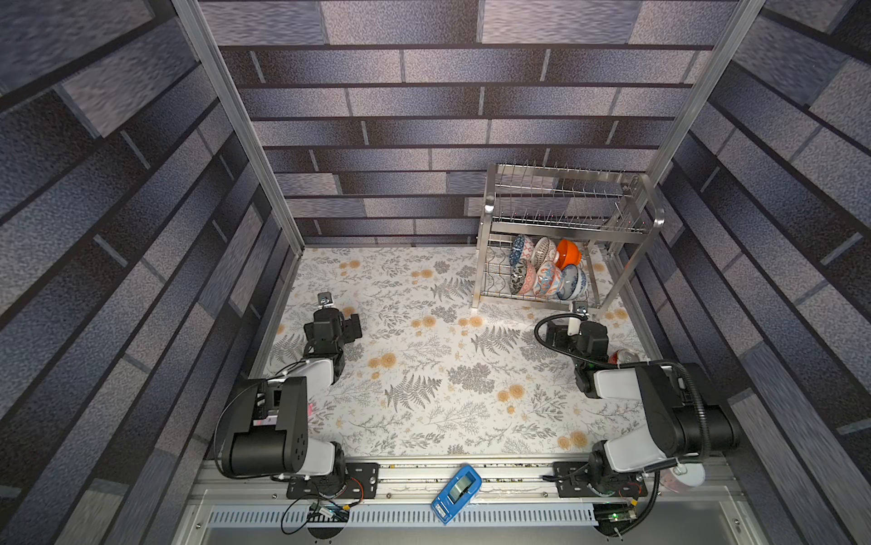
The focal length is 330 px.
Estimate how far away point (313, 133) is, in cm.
94.1
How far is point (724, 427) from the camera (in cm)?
45.1
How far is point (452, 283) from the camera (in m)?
1.13
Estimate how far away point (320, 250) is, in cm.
123.4
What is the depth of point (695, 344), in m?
0.87
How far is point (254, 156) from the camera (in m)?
0.96
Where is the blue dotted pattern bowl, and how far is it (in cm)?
(518, 244), 116.1 cm
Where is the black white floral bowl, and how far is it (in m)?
(517, 272), 1.094 m
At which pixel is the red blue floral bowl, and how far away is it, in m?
(548, 278), 1.076 m
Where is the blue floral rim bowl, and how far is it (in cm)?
(571, 283), 106.3 cm
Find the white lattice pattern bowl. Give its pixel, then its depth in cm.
(540, 250), 115.8 cm
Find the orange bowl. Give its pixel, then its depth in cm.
(568, 253), 106.1 cm
